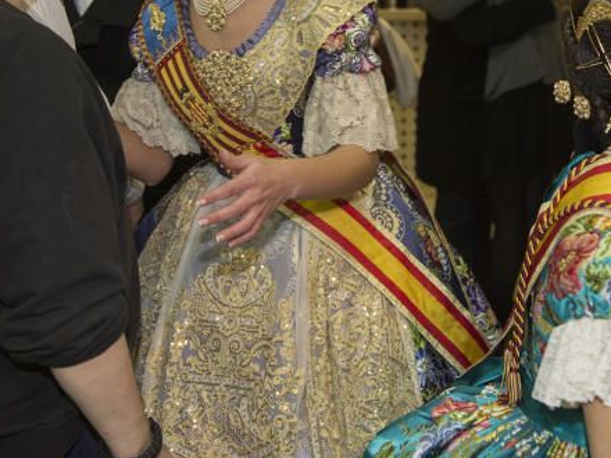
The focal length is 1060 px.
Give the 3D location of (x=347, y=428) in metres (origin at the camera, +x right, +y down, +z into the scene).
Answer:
(0.08, 0.37, 2.02)

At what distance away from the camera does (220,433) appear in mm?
2041

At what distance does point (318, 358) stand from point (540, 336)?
0.74m

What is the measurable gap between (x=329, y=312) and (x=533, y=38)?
7.51ft

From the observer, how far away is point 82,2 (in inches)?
109

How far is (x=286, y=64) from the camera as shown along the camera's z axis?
2034 mm

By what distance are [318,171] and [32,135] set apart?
2.37 ft

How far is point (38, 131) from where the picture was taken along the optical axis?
1274 mm

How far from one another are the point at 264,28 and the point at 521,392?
929 mm

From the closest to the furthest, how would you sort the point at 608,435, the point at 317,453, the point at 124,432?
the point at 608,435 → the point at 124,432 → the point at 317,453

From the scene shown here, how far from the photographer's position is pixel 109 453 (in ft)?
4.87

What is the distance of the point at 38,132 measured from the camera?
50.2 inches

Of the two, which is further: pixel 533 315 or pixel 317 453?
pixel 317 453

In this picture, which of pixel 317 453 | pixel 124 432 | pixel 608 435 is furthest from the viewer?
pixel 317 453

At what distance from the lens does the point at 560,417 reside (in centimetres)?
139

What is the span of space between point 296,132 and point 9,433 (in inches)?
35.3

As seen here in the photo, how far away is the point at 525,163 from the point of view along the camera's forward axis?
13.0 ft

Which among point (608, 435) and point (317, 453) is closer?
point (608, 435)

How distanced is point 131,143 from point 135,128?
0.04 metres

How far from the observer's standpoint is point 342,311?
2.05 meters

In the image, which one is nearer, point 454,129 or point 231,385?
point 231,385

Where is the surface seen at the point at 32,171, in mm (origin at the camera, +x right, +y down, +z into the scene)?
(-314, -68, 1270)

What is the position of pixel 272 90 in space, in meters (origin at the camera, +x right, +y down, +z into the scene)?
(-0.06, -0.27, 2.05)
